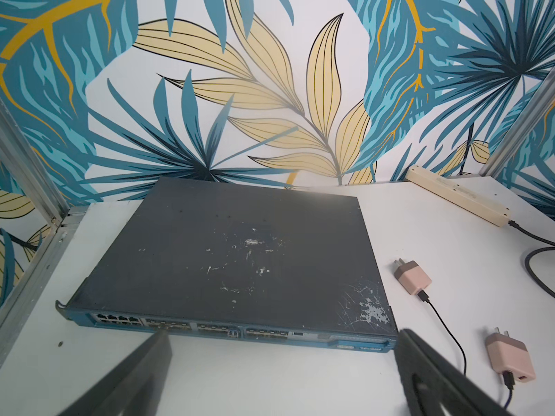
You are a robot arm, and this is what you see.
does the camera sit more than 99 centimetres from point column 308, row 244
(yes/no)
No.
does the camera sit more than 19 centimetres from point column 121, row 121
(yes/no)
Yes.
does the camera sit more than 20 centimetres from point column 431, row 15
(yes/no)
Yes.
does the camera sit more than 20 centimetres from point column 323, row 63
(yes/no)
Yes.
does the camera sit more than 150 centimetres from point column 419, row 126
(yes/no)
No.
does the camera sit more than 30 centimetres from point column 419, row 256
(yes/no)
Yes.
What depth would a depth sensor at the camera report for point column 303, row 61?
44.8 centimetres.
